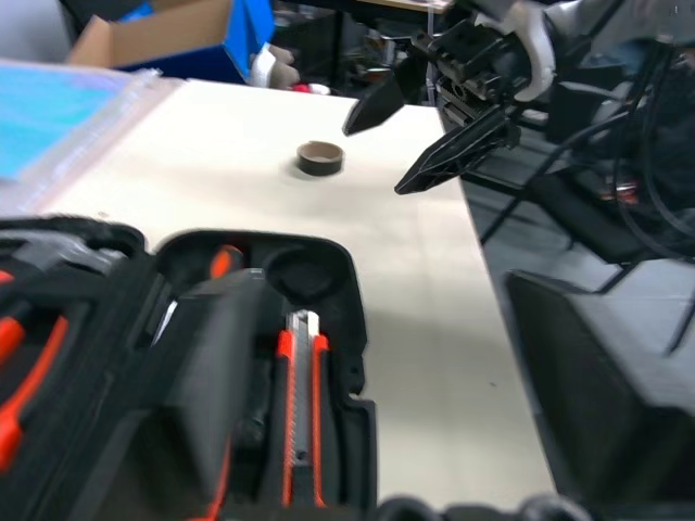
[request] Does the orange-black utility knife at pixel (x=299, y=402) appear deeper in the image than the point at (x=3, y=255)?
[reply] Nope
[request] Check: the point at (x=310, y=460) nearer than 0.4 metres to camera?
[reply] Yep
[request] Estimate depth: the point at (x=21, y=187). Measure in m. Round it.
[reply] 0.35 metres
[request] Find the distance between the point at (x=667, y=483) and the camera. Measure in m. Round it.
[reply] 0.06 metres
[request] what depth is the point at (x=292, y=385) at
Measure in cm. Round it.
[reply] 22 centimetres
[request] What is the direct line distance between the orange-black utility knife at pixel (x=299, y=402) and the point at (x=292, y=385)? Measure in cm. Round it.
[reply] 1 centimetre
